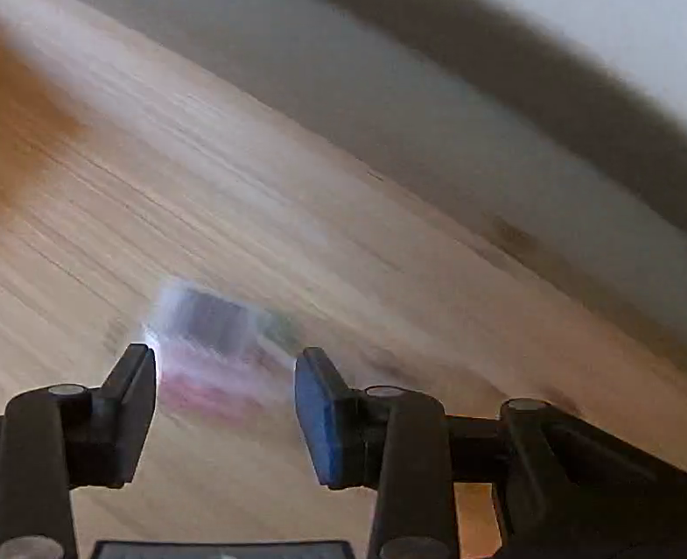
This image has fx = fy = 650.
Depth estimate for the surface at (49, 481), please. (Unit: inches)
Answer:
roughly 2.7 inches
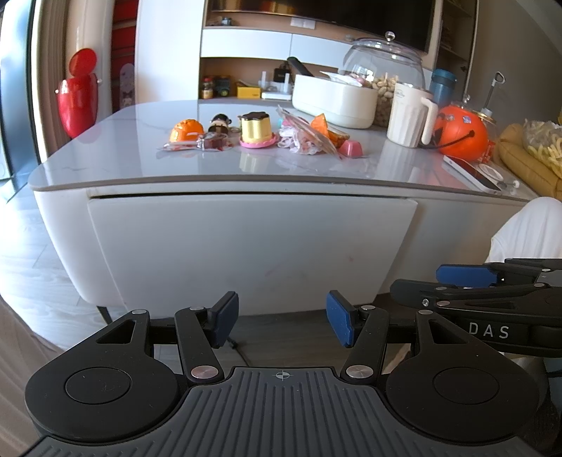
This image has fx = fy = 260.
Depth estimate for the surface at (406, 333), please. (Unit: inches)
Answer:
roughly 3.5 inches
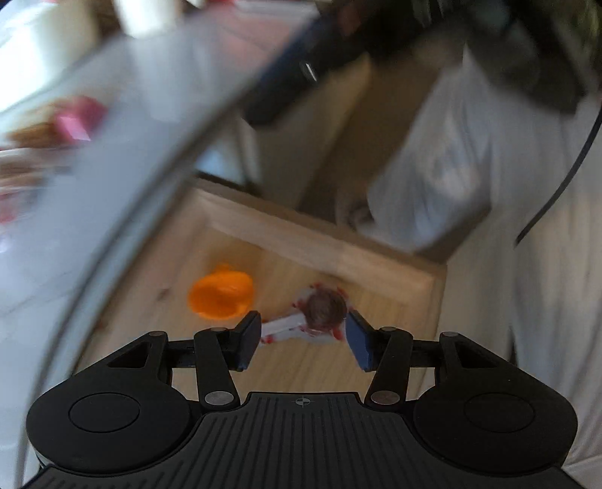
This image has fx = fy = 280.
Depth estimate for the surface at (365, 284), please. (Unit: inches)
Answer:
roughly 10.1 inches
